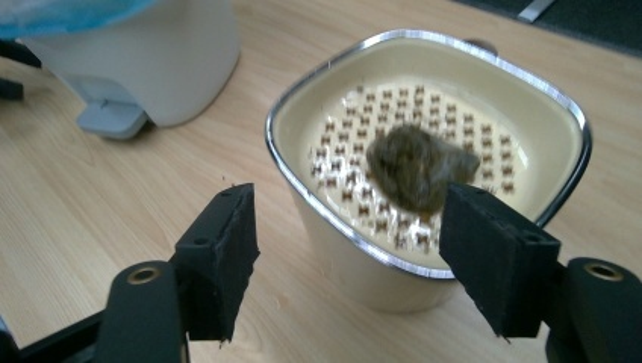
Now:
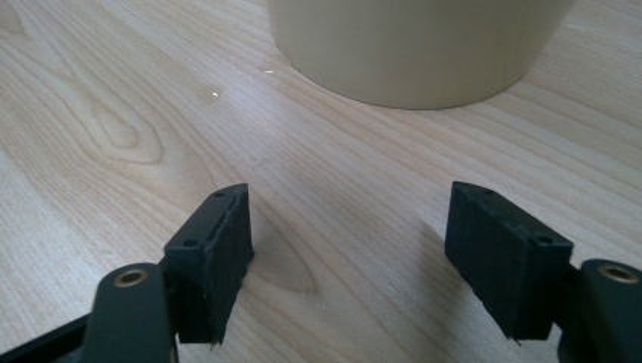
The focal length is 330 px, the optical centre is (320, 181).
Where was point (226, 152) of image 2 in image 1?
[295, 343]
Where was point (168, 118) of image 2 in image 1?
[261, 318]
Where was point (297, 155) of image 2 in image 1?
[333, 346]
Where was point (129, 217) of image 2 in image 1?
out of view
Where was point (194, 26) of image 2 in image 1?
[267, 241]
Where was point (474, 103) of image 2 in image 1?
[432, 307]
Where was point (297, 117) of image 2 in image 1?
[332, 318]
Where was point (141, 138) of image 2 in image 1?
[248, 333]
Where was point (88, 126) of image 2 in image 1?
hidden
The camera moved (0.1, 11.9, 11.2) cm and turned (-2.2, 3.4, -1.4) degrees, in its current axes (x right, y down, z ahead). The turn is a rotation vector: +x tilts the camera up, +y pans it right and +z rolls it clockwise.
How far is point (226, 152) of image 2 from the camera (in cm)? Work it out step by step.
Match in image 1: (295, 343)
Lens distortion: small
Corrected for the turn = (295, 343) rotated by (2.2, -3.4, 1.4) degrees = (272, 328)
Shift in y = 328 − 152 = 176 px
Pixels from centre = 328 − 181 = 147 px
Depth = (focal length × move down − pixels from centre × move ahead) / shift = (330 × 11.9 − 147 × 11.2) / 176 = (3927 − 1646.4) / 176 = 2280.6 / 176 = 13.0 cm
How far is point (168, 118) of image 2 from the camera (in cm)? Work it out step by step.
Match in image 1: (261, 318)
Lens distortion: small
Corrected for the turn = (261, 318) rotated by (2.2, -3.4, 1.4) degrees = (238, 303)
Shift in y = 303 − 118 = 185 px
Pixels from centre = 303 − 181 = 122 px
Depth = (focal length × move down − pixels from centre × move ahead) / shift = (330 × 11.9 − 122 × 11.2) / 185 = (3927 − 1366.4) / 185 = 2560.6 / 185 = 13.8 cm
